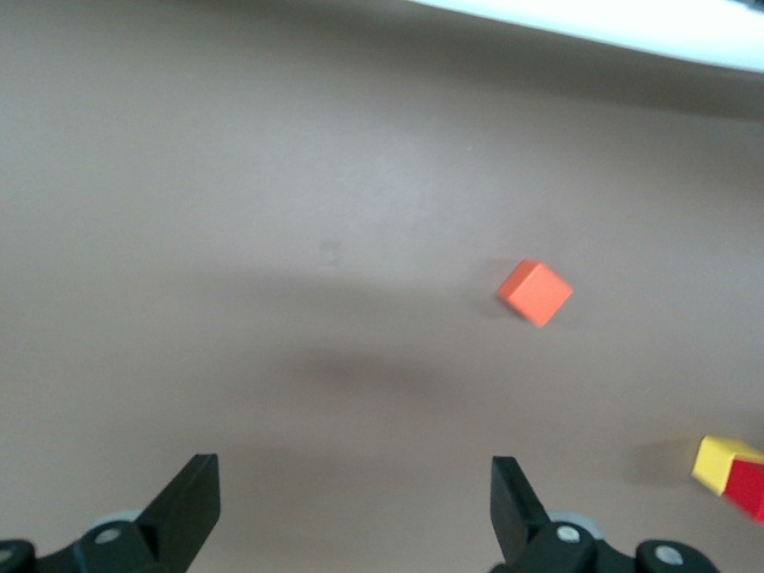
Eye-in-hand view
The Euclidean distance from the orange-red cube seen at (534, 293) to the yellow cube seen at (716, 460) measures 12 in.
